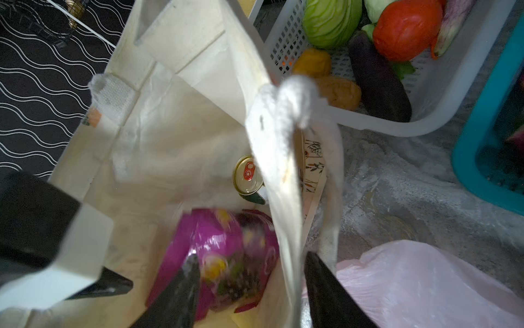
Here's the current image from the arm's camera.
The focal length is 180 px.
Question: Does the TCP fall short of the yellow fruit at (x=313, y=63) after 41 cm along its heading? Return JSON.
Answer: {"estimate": false}

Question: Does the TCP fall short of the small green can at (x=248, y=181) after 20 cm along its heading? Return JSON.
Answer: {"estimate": false}

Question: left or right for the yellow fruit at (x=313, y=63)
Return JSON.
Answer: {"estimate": "right"}

